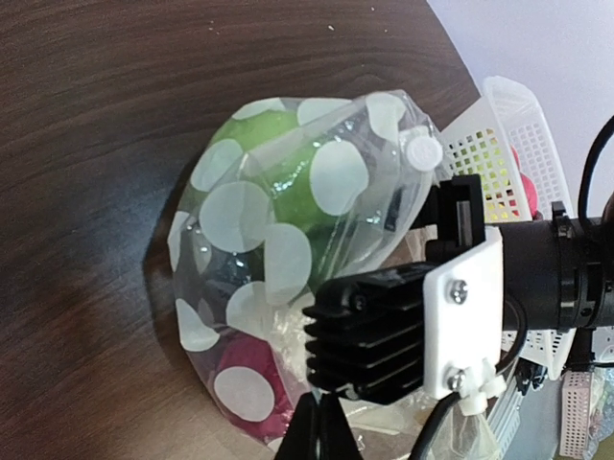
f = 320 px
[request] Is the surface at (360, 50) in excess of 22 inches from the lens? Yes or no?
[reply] No
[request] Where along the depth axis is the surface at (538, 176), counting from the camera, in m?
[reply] 0.424 meters
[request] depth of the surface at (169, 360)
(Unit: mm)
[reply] 170 millimeters
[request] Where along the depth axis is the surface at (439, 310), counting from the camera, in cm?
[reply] 7.6 centimeters
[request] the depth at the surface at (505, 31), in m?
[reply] 0.432 meters
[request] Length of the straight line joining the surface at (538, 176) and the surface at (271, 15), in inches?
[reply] 17.6 inches
